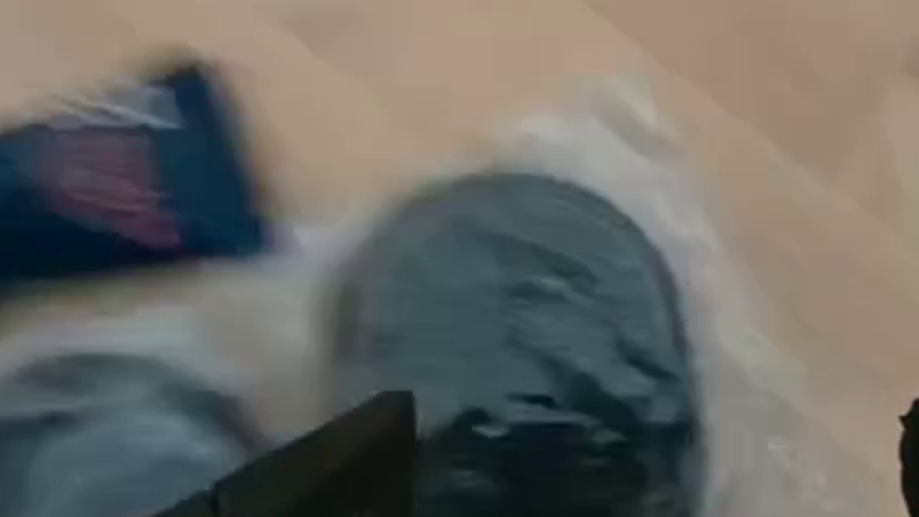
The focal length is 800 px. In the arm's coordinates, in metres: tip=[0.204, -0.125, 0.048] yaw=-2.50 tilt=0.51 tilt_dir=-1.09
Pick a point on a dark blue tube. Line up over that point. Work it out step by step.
Dark blue tube: at (3, 221)
Going straight down, the gripper lands at: (606, 419)
Offset right in the image ≈ -0.109 m
Offset up in the image ≈ 0.034 m
Image right, in the arm's axes = (cos(yaw), sin(yaw)) = (cos(-2.50), sin(-2.50)) = (-0.801, -0.598)
Image up, in the arm's axes = (-sin(yaw), cos(yaw)) = (0.598, -0.801)
Move = offset right · image right + offset up · image up = -0.109 · (-0.801, -0.598) + 0.034 · (0.598, -0.801) = (0.108, 0.038) m
Goal = tip + move = (0.204, -0.125) + (0.108, 0.038) = (0.312, -0.087) m
Distance to move = √(0.108² + 0.038²) = 0.114 m
Lined up to begin with (within 0.02 m)? 0.114 ≥ 0.02, so no
